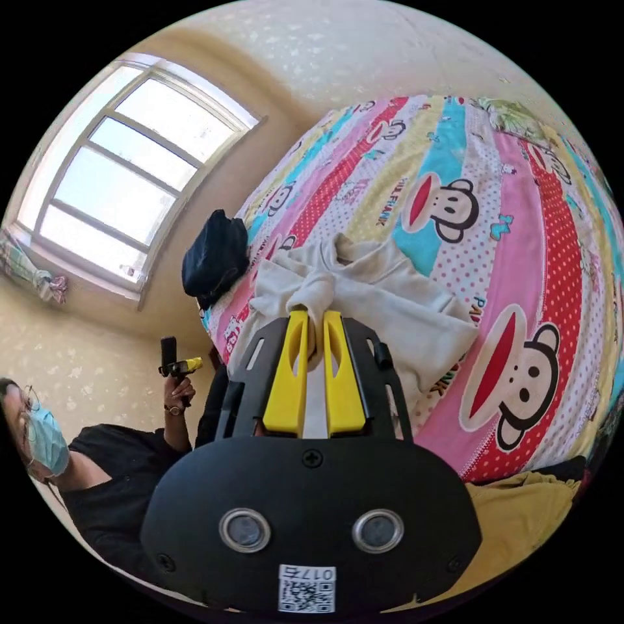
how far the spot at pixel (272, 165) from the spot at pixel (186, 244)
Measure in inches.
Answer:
35.1 inches
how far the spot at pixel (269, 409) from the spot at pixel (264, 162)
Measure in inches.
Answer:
64.0 inches
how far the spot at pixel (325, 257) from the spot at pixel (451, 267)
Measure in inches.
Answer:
9.9 inches
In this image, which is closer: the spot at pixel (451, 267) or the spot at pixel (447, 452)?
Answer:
the spot at pixel (447, 452)
